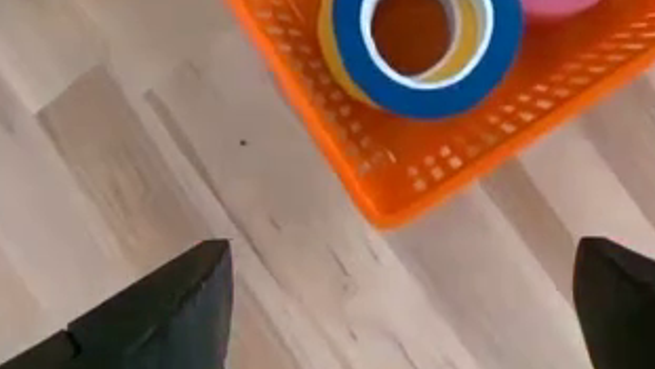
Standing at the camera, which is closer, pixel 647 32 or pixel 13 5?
pixel 647 32

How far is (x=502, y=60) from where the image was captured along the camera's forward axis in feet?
0.702

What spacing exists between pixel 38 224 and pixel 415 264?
15.9cm

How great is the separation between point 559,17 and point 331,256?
0.126 meters

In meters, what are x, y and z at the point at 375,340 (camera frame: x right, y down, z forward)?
(0.020, 0.063, 0.279)

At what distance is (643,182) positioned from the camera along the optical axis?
26.2 cm

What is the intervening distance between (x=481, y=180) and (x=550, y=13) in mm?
71

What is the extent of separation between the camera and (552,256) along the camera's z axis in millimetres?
268

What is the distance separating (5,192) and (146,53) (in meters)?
0.085

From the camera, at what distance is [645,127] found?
26.1 centimetres

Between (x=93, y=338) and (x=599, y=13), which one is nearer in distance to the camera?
(x=93, y=338)

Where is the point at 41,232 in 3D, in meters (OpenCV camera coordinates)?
(-0.121, 0.020, 0.293)

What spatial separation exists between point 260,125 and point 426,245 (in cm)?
8.3

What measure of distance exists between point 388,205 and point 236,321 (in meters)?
0.098

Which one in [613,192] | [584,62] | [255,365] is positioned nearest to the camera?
[584,62]

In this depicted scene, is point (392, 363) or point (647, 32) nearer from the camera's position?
point (647, 32)

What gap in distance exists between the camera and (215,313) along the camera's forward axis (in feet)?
0.317

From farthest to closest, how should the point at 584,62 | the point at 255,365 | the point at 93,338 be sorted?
the point at 255,365, the point at 584,62, the point at 93,338

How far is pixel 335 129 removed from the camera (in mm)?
230

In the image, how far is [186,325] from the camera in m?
0.085

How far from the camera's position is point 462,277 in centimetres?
27.3

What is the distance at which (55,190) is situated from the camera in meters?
0.291

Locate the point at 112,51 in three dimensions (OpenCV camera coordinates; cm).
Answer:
(-8.9, -5.5, 28.5)
